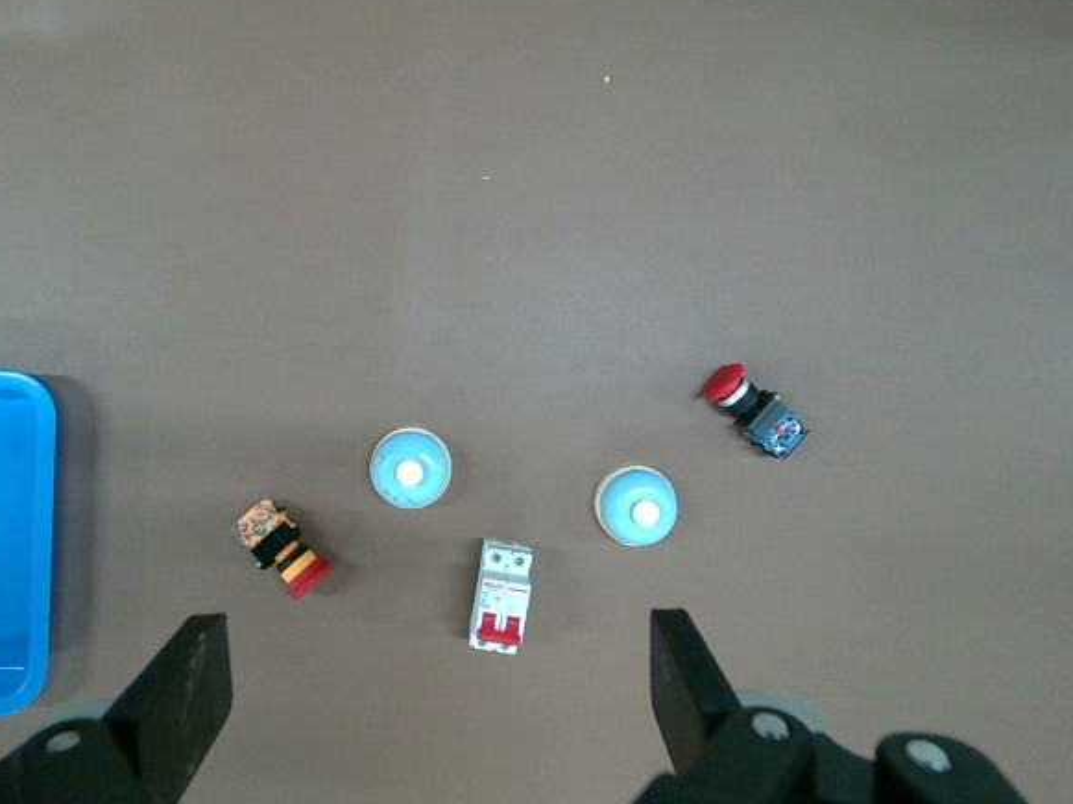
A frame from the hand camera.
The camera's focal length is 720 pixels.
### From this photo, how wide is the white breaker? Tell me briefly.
The physical width of the white breaker comes out to 37 mm.

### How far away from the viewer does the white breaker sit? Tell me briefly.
The distance between the lens and the white breaker is 531 mm.

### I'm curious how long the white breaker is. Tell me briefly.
Tip to tip, the white breaker measures about 78 mm.

